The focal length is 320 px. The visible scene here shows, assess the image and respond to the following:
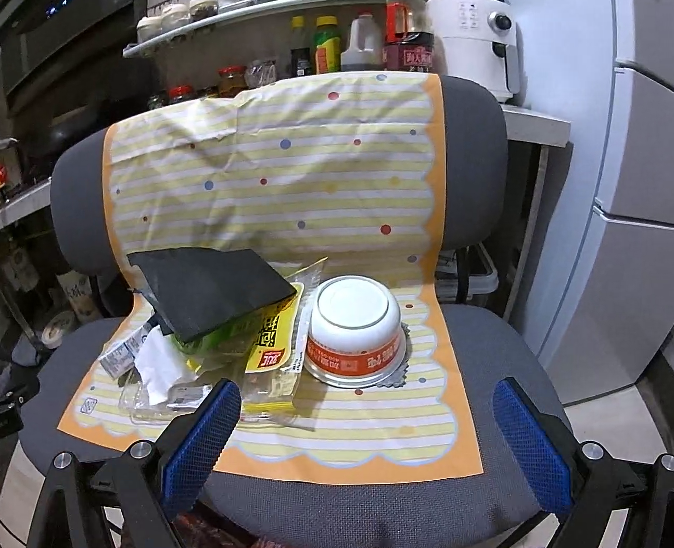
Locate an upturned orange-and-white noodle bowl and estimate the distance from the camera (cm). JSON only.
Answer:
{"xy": [354, 335], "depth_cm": 34.6}

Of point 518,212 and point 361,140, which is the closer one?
point 361,140

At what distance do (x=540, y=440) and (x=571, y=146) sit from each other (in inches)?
25.17

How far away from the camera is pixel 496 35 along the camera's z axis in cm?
49.9

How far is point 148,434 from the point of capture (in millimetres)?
310

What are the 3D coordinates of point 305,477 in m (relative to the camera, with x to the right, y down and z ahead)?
(-0.035, 0.200, 0.272)

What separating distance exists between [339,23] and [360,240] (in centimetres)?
64.4

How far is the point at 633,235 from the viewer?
0.398 m

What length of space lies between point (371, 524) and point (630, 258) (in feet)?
2.066

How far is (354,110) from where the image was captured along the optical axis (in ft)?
1.374

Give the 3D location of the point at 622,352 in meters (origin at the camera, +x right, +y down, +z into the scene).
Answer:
(0.760, 0.199, 0.586)

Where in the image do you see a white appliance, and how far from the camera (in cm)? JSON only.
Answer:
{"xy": [477, 38], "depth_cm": 51.5}

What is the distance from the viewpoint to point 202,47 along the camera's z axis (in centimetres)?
72.4

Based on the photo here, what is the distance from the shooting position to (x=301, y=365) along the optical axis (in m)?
0.321

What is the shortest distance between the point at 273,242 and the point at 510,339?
0.380 m

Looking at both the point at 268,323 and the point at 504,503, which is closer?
the point at 504,503

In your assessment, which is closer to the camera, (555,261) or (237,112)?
(237,112)

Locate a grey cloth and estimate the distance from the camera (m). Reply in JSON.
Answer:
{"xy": [393, 379], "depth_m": 0.375}

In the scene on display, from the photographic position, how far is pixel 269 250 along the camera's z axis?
49.7cm

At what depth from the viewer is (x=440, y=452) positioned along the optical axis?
0.922 ft
